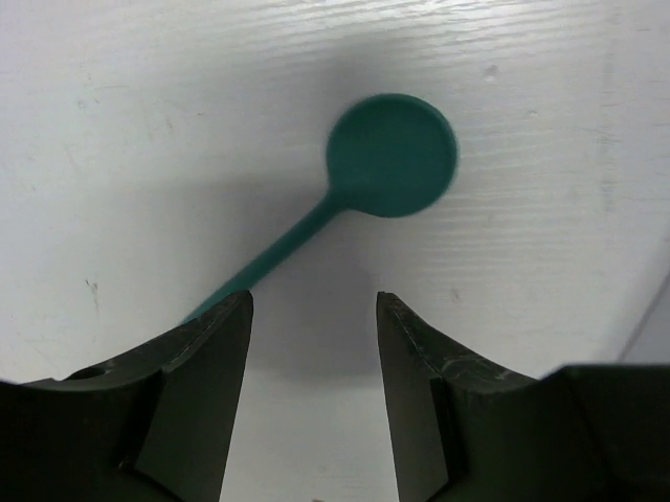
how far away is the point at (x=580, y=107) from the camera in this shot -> Its depth is about 13.0cm.
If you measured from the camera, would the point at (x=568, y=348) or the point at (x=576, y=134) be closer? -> The point at (x=576, y=134).
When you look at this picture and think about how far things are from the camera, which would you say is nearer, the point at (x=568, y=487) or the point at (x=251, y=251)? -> It's the point at (x=568, y=487).
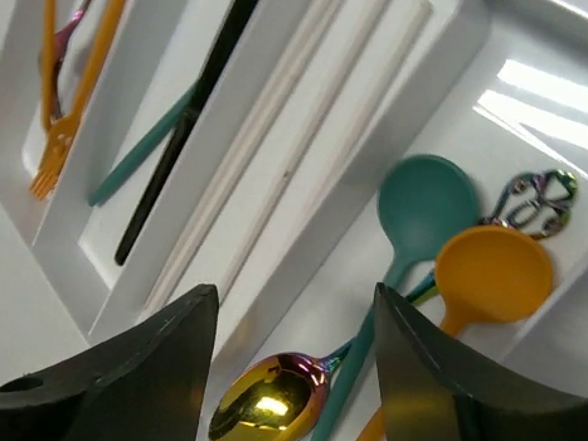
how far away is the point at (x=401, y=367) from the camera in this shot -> Its depth is about 10.7cm.
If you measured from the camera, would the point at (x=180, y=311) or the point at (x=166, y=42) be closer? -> The point at (x=180, y=311).
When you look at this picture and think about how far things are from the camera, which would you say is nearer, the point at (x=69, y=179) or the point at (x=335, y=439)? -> It's the point at (x=335, y=439).
